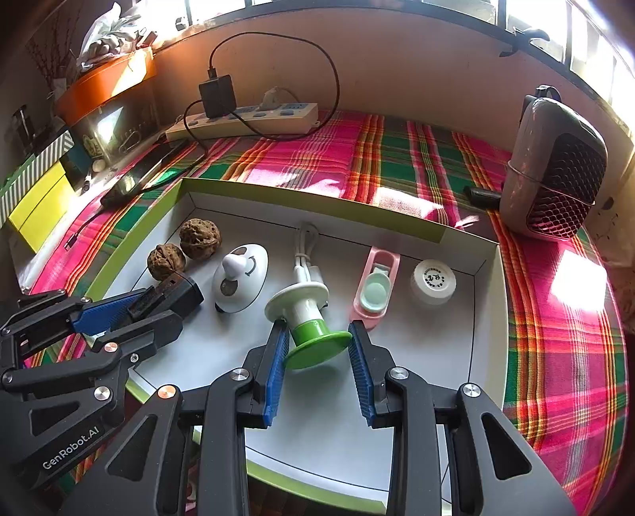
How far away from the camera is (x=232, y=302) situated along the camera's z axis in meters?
0.127

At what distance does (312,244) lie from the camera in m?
0.163

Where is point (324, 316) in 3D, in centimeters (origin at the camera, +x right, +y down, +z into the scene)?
(0.5, 2.8, 13.7)

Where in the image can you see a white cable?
[305,250]

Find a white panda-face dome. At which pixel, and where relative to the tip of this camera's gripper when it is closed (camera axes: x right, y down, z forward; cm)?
(240, 278), offset (-4.2, -3.0, -0.1)

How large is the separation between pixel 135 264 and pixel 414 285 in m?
0.195

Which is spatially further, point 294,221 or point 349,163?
point 349,163

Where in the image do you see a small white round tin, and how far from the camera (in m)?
(432, 279), 0.125 m

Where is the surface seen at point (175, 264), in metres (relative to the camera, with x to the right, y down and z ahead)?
(-0.094, -0.001, 0.144)

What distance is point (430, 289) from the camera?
0.122 meters

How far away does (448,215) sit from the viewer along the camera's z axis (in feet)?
0.608

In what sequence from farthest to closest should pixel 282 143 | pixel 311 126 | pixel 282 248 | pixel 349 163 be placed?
pixel 311 126 → pixel 282 143 → pixel 349 163 → pixel 282 248

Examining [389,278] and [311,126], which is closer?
[389,278]

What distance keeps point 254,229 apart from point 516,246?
0.226 meters

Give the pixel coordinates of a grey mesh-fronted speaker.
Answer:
[555, 170]

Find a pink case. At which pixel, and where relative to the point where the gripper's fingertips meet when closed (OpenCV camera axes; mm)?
[377, 289], offset (30, -25, -8)

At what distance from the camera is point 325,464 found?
89 mm

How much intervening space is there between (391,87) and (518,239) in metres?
0.300

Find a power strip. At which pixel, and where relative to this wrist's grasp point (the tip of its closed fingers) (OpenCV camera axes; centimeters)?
[246,118], offset (-9.9, -24.3, 15.9)

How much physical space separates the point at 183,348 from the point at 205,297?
3.7 centimetres

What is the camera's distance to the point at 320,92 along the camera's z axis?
33.9 centimetres

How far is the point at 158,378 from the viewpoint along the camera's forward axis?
114 millimetres

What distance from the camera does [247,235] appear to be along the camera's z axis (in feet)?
0.578
